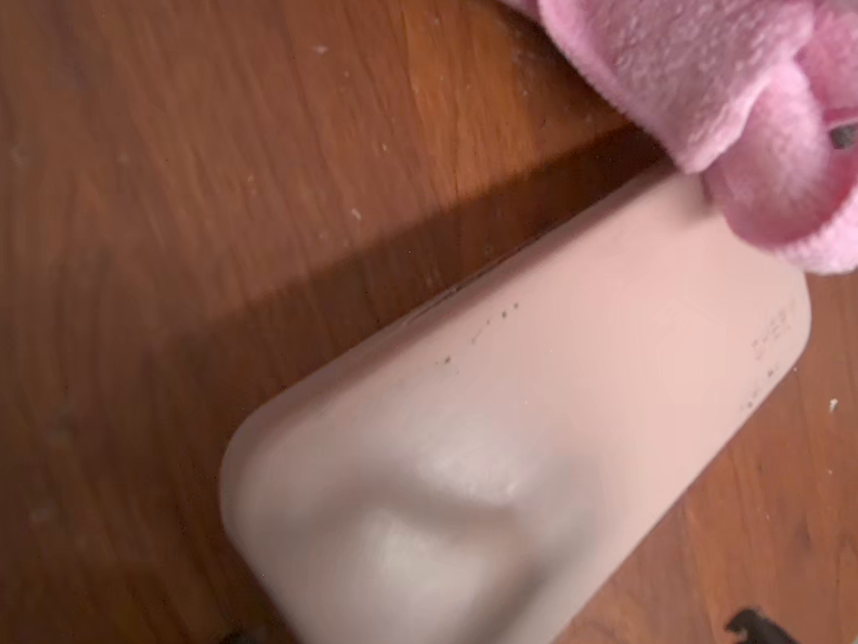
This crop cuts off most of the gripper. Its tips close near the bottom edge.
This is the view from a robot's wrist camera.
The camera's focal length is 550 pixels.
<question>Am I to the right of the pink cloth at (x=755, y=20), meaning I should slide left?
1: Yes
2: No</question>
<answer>2</answer>
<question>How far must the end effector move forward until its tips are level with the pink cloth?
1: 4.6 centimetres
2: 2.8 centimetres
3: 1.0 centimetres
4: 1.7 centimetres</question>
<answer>1</answer>
